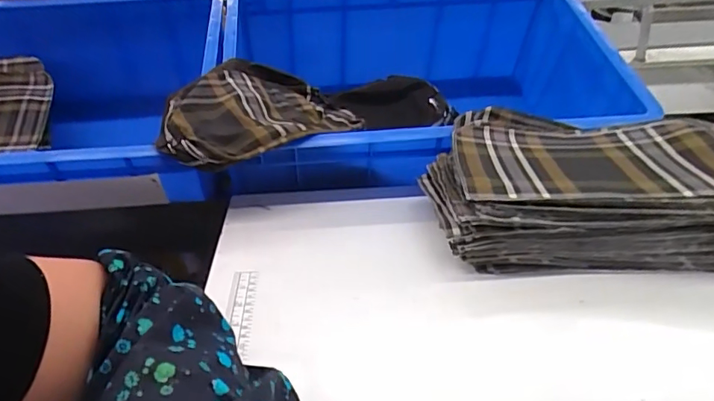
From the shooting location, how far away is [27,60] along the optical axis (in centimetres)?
73.4

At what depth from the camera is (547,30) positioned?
0.878 m

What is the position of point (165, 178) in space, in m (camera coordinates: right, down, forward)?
(-0.226, -0.025, 0.588)

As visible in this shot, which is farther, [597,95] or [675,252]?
[597,95]

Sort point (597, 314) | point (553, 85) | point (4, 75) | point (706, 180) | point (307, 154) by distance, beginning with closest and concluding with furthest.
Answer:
point (597, 314) → point (706, 180) → point (307, 154) → point (4, 75) → point (553, 85)

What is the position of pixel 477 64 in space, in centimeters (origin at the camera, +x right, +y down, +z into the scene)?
(21.6, -24.7, 95.2)

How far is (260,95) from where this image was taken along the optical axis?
645 mm

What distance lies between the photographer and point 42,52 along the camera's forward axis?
76.4cm

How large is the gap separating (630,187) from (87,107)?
763mm

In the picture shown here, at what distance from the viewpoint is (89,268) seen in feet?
1.035

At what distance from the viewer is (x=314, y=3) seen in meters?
0.773

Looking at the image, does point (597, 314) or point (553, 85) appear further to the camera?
point (553, 85)

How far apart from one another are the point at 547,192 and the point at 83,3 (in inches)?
27.73

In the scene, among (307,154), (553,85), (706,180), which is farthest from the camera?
(553,85)

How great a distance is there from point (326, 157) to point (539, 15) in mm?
503

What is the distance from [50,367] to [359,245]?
0.314 meters

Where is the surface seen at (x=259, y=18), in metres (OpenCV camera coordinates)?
(-0.155, -0.289, 0.795)

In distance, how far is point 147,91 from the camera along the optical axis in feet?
2.549

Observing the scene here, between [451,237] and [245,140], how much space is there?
238mm

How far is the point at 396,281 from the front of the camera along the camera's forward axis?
47.9 cm

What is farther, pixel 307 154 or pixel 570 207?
pixel 307 154

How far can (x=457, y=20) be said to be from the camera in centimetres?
88.3

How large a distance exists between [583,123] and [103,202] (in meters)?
0.575
